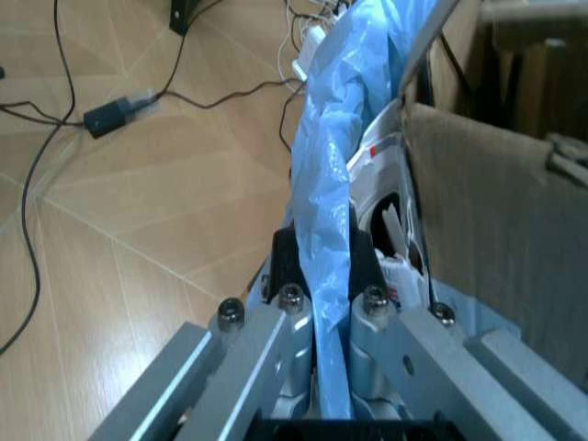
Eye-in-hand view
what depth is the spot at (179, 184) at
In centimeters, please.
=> The depth is 87.5 cm.
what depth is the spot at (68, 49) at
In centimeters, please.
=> The depth is 88.8 cm.
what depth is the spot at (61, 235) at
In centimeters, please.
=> The depth is 70.2 cm.
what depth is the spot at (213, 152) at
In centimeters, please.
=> The depth is 96.3 cm.
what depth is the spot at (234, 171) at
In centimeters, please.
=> The depth is 96.9 cm.
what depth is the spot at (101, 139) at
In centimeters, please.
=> The depth is 82.8 cm.
